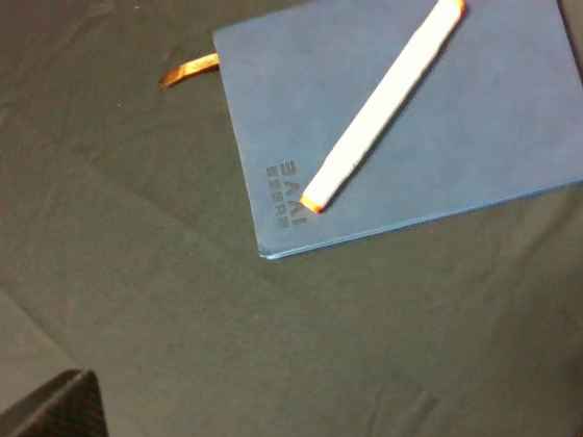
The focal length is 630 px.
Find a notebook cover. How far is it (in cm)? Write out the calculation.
Pixel: (496, 125)
Edges: (237, 142), (574, 61)
Apparent span = √((574 - 237)² + (142 - 61)²) = 347 px
Physical span ≈ 21.3 cm
Distance from the camera = focal length · physical span / apparent span = 630 · 21.3 / 347 = 38.7 cm
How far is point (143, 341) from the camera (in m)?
0.403
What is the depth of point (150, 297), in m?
0.407
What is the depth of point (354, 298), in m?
0.393
